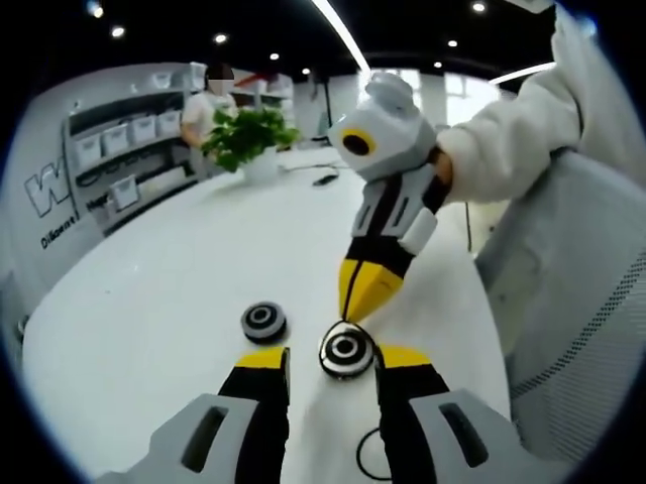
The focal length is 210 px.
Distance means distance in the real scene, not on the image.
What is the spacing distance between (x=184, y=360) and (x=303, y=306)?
0.465ft

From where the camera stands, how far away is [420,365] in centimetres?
7.7

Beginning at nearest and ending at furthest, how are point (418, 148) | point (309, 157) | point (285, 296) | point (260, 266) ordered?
point (418, 148), point (285, 296), point (260, 266), point (309, 157)

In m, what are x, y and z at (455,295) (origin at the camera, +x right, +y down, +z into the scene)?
(0.140, 0.053, 0.203)

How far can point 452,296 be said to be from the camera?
202 mm

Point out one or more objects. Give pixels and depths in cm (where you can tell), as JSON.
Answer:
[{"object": "wheel", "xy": [345, 351], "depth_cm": 14.8}, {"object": "thin black rubber ring", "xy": [338, 327]}]

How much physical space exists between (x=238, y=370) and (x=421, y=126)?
7.58 inches

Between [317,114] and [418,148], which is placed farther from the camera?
[317,114]

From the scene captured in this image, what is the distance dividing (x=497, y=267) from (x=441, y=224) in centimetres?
14.4

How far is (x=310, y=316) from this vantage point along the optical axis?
205mm

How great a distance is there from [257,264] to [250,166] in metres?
0.549

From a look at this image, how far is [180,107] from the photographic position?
1.640 meters

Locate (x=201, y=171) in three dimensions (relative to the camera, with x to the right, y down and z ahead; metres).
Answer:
(-1.403, -0.833, 1.952)

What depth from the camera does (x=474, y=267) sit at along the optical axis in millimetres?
236

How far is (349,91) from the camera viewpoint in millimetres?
3931

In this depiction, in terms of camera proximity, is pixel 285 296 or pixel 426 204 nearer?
pixel 426 204

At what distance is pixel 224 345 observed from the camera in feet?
0.576

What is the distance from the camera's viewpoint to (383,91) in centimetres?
12.4
